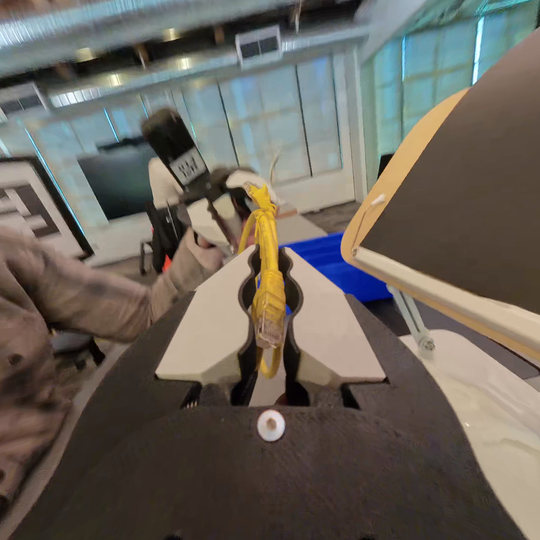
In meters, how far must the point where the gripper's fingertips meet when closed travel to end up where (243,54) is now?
4.786

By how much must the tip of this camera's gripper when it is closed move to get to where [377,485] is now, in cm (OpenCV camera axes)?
(1.9, 5.4, -11.1)

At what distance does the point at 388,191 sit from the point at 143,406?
1.097 ft

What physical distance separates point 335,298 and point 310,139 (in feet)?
18.390

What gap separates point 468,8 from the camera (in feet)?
11.902

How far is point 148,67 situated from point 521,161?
5.070m

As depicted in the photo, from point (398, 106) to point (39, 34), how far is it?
5678mm

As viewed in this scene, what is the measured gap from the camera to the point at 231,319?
0.267 ft

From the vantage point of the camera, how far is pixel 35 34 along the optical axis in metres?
2.282

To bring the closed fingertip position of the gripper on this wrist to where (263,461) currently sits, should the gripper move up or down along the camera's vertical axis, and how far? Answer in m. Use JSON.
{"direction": "down", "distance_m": 0.052}

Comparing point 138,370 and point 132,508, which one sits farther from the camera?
point 138,370

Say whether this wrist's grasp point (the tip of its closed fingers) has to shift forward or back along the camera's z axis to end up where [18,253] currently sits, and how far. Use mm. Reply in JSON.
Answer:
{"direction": "forward", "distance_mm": 171}

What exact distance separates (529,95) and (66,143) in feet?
20.734

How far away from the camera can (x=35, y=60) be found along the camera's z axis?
8.394 ft

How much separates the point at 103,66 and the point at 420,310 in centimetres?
559.7

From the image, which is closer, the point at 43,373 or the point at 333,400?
the point at 333,400

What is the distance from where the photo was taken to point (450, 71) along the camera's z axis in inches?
180.03

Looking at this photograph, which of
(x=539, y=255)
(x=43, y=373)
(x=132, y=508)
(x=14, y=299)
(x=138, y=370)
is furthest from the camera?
(x=43, y=373)

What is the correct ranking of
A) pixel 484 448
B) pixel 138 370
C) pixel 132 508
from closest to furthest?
pixel 132 508, pixel 138 370, pixel 484 448

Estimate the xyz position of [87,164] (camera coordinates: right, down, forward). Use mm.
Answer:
(-2663, -1542, 3308)

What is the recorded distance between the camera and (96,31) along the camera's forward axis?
2.386 meters

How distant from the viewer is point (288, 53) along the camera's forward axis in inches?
146.15

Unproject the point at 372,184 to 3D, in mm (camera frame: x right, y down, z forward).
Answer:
(2216, -1850, 4911)

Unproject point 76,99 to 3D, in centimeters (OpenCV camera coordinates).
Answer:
(-310.0, -272.2, 362.7)

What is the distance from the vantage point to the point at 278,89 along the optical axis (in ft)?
14.739

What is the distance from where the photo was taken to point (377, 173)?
479.7 cm

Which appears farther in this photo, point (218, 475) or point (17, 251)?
point (17, 251)
